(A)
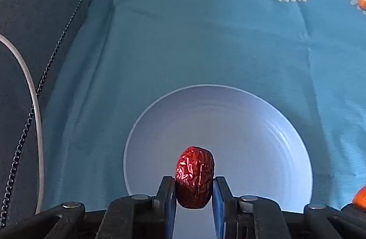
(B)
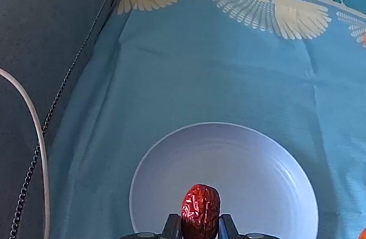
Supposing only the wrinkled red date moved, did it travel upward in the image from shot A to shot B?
no

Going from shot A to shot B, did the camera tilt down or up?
up

